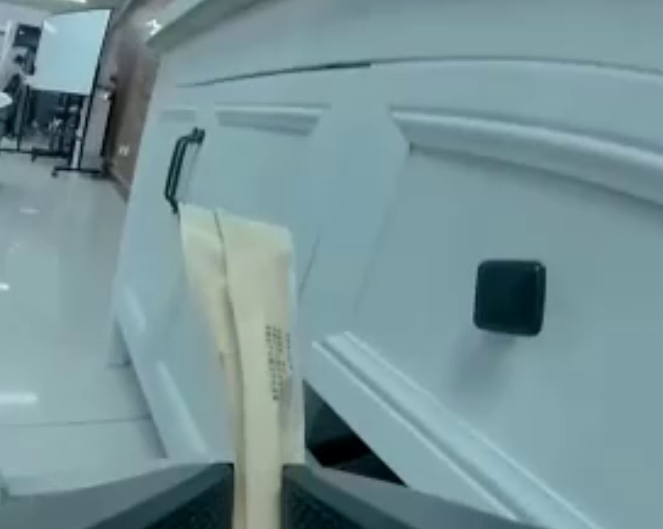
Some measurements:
(1) Tell me the distance between the camera and point (398, 405). Answer in a sentence.
Solution: The distance from the camera to point (398, 405) is 0.191 m.
(2) If I'm looking through this camera, how far away is point (227, 230)? Answer in a sentence.
Solution: From the viewpoint of this photo, point (227, 230) is 0.122 m away.
(3) Point (522, 405) and point (398, 405): distance? Answer in a sentence.
Solution: The direct distance between point (522, 405) and point (398, 405) works out to 0.066 m.
